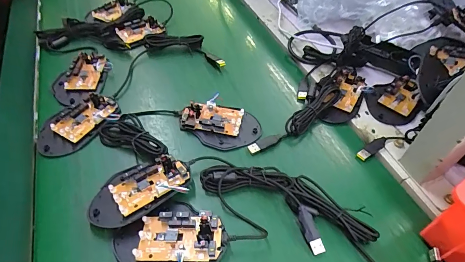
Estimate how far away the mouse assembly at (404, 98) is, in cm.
44.1
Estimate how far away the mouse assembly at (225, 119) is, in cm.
40.6
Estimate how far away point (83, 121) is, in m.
0.394
